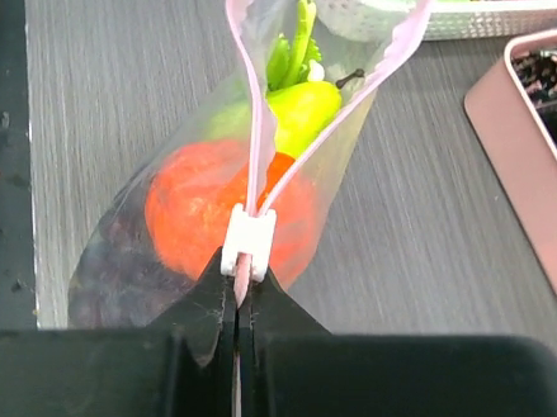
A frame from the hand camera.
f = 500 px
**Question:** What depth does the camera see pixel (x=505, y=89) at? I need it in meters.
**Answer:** I'd estimate 0.467 m.

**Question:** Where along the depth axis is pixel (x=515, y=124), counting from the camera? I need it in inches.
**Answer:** Somewhere near 18.5 in.

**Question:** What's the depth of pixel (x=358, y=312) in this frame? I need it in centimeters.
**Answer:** It's roughly 43.7 cm from the lens.

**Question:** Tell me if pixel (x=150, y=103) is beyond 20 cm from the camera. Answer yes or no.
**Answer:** Yes.

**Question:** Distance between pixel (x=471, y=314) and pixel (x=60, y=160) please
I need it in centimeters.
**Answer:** It's about 39.0 cm.

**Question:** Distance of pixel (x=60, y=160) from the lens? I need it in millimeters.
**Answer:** 409 mm from the camera.

